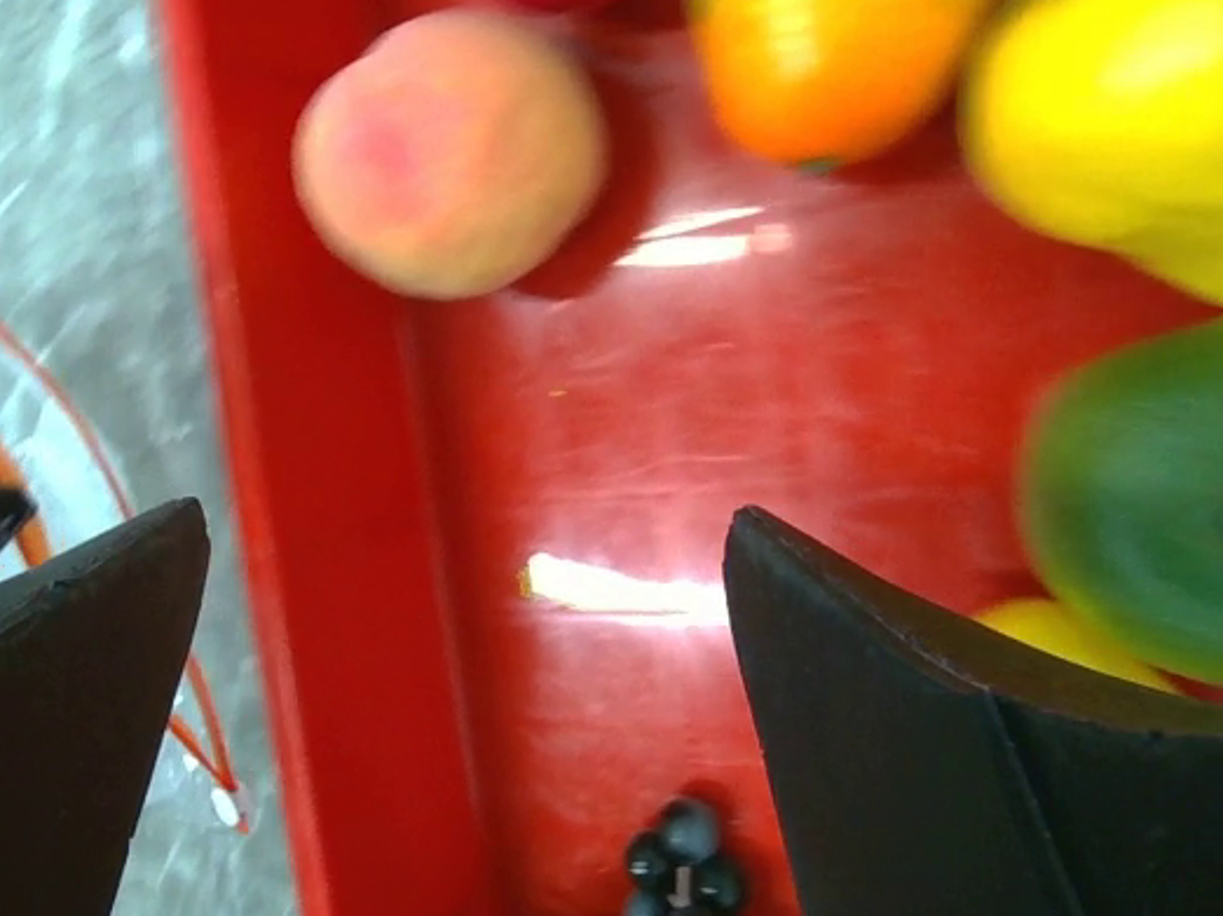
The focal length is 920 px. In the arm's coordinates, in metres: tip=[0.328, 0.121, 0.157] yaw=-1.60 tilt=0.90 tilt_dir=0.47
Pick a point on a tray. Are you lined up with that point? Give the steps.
Tray: at (474, 673)
Spot straight below the gripper: (727, 427)
Error right in the image ≈ -0.086 m
Error up in the image ≈ -0.092 m
Image right, in the arm's axes = (cos(yaw), sin(yaw)) = (cos(-1.60), sin(-1.60)) = (-0.029, -1.000)
Image up, in the arm's axes = (-sin(yaw), cos(yaw)) = (1.000, -0.029)
Move = error right * image right + error up * image up = -0.086 * (-0.029, -1.000) + (-0.092) * (1.000, -0.029) = (-0.090, 0.089) m
New position = tip + move = (0.328, 0.121) + (-0.090, 0.089) = (0.238, 0.210) m
Length of the move = sqrt((-0.090)^2 + 0.089^2) = 0.127 m
Lined up (within 0.02 m)? 0.127 >= 0.02, so no
